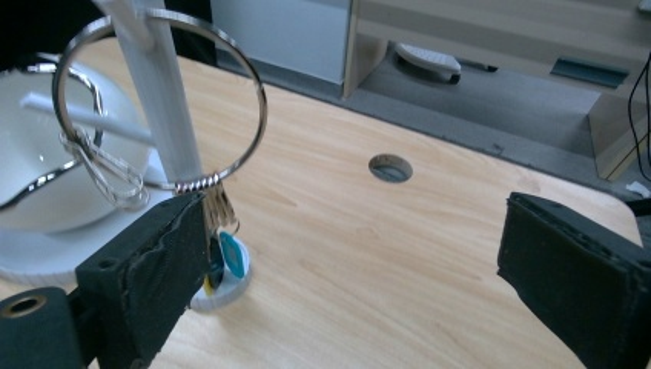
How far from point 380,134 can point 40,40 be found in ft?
3.807

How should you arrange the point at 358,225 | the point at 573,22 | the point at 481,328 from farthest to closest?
the point at 573,22 → the point at 358,225 → the point at 481,328

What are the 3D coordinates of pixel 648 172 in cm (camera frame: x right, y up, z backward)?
(128.7, 4.5, -132.0)

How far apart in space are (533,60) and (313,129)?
119.1 centimetres

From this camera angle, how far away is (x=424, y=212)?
0.330 metres

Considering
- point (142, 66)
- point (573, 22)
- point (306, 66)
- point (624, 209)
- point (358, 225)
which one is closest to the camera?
point (142, 66)

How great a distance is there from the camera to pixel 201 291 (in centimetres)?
23.9

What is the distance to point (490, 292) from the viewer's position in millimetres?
271

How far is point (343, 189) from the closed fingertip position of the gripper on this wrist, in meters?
0.234

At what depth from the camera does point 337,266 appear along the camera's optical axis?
0.279 m

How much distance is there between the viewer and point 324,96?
1.653m

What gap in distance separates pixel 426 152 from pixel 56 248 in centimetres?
37.1

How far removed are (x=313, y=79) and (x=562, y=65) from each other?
102.8 centimetres

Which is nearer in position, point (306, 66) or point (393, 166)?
point (393, 166)

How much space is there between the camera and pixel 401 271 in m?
0.280

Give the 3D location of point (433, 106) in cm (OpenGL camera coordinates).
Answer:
(54.2, 38.5, -166.0)

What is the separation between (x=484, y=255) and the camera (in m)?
0.297

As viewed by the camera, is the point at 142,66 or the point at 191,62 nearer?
the point at 142,66

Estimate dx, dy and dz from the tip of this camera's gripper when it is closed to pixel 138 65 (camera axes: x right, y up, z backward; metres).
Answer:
(-0.084, 0.055, -0.022)

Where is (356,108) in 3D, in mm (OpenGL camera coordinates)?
(153, 362, -1596)

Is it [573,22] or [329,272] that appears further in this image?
[573,22]

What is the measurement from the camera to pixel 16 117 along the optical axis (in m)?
0.277

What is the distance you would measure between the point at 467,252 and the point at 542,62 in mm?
1245

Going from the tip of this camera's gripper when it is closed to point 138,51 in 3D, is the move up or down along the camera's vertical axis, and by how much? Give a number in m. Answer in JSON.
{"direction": "up", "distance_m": 0.058}

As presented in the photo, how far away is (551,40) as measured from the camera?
3.820 ft

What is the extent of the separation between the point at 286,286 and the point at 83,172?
0.538 ft

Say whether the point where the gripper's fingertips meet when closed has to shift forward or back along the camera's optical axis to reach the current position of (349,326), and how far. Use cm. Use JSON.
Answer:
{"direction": "forward", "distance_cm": 13.0}
